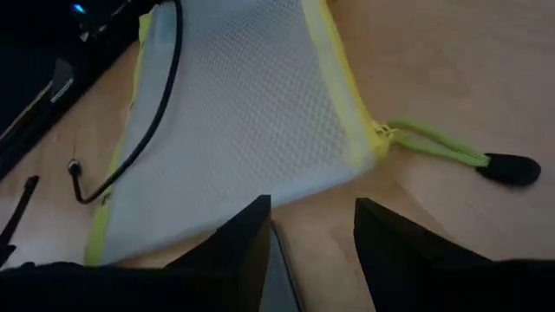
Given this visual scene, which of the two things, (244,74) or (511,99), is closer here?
(511,99)

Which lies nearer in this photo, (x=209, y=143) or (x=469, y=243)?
(x=469, y=243)

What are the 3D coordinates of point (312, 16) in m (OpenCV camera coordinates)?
(0.023, -0.101, 0.199)

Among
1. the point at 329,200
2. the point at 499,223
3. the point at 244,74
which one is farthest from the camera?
the point at 244,74

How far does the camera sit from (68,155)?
364 mm

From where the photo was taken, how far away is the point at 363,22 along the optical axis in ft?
0.65

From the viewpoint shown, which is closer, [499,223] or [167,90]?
[499,223]

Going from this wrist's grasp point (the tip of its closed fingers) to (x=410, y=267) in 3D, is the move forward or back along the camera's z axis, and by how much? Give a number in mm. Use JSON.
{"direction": "back", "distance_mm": 47}

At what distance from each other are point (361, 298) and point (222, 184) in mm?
105

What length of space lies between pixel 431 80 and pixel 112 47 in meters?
0.44

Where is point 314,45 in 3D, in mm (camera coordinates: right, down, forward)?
(23, -76, 187)

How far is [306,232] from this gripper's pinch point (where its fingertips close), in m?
0.05

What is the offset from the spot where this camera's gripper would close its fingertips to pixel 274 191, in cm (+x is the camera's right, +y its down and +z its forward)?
(-1.3, -0.1, 5.1)

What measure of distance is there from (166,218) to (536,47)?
238 mm

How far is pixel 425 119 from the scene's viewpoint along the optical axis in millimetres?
146

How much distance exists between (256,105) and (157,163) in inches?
4.06

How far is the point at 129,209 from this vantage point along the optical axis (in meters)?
0.23

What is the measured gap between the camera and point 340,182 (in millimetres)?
148

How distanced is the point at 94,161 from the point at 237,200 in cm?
23.6

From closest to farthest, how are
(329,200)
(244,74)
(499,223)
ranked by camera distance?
(499,223)
(329,200)
(244,74)

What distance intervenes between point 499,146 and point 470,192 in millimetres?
25

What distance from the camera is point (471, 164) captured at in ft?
0.41

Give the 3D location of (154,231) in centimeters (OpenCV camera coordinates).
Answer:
(-9.2, 5.4, 20.6)

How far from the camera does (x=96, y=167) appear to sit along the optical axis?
1.016 feet

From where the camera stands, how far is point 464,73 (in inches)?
5.71

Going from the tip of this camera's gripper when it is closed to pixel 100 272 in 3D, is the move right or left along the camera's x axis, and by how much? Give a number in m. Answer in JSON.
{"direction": "left", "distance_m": 0.032}

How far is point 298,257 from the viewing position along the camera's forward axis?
0.494ft
